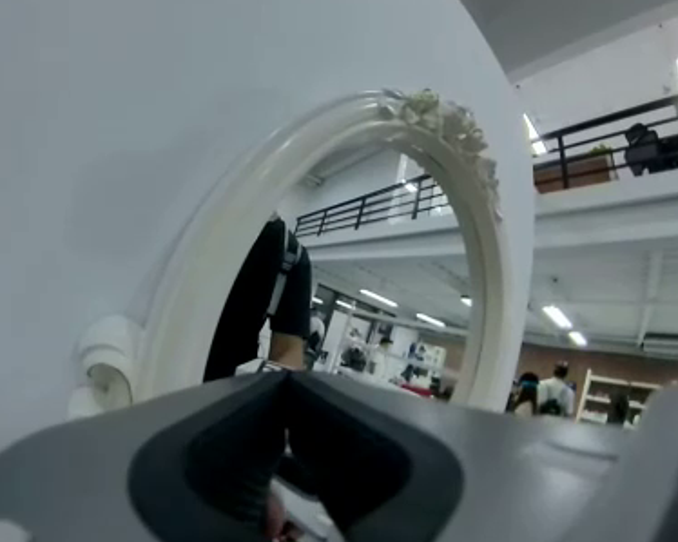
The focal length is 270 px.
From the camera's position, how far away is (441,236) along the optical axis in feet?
10.634

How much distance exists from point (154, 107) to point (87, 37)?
10.7 cm

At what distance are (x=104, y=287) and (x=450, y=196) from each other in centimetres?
48.7

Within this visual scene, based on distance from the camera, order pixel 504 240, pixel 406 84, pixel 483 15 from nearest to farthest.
pixel 406 84 < pixel 504 240 < pixel 483 15

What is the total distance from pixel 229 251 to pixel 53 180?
0.156 metres

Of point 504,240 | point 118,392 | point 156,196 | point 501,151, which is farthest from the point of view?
point 501,151

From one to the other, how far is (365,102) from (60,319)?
0.357m

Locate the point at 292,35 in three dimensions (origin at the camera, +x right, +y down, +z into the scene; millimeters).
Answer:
(-42, -273, 246)

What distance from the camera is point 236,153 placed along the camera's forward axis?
0.216 metres

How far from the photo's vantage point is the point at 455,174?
1.358 feet

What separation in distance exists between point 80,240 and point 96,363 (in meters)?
0.095

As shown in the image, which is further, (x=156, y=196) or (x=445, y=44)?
(x=445, y=44)

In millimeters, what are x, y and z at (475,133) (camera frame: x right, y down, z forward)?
(213, -199, 372)

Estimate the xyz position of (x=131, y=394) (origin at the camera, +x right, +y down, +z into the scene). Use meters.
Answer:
(-0.139, 0.092, 0.149)

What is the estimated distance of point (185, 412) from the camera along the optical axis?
69mm

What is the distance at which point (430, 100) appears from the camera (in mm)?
317

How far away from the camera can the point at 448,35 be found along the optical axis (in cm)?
48.8

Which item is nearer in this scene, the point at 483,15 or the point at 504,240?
the point at 504,240

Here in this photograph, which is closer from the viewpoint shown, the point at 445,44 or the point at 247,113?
the point at 247,113

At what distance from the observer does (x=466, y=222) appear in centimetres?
46.6

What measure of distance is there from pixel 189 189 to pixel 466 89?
59.0 centimetres

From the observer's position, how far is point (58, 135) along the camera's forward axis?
12.8cm

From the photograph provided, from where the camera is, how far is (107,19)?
0.131 meters
